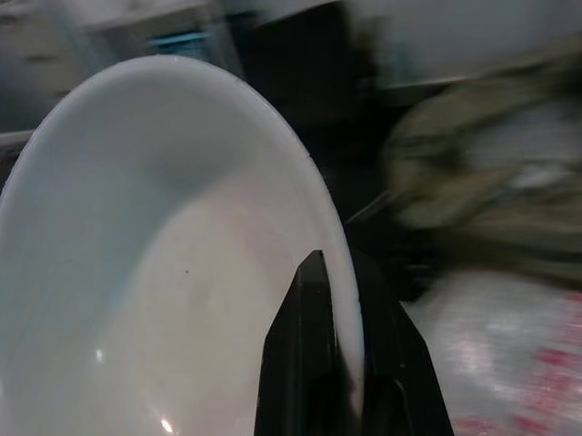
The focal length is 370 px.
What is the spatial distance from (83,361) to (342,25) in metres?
1.042

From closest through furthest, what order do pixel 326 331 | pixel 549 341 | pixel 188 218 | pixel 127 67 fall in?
pixel 326 331
pixel 127 67
pixel 188 218
pixel 549 341

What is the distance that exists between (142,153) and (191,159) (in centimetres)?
1.9

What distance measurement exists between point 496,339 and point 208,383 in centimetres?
56.0

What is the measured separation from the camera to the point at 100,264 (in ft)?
0.475

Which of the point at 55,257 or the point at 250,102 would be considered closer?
the point at 250,102

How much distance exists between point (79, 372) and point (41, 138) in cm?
8.8

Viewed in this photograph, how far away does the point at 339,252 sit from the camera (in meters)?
0.075

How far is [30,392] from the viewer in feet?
0.438

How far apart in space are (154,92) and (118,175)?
4.4cm

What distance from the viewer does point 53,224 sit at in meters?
0.137

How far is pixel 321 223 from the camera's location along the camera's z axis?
3.03 inches

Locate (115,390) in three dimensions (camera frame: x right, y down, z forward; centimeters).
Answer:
(-6.6, 6.6, 13.8)

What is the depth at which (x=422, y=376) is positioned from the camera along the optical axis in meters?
0.063

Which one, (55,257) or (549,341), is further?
(549,341)

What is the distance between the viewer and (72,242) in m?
0.141

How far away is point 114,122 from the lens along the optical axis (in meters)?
0.119

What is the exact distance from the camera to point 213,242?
131 mm

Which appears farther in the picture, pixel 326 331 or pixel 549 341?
pixel 549 341

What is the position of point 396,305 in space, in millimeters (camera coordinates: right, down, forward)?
(21, 18, 74)

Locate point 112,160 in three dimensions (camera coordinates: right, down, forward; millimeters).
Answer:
(-64, -19, 131)

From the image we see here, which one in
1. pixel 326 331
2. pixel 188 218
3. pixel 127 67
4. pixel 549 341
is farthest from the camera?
pixel 549 341
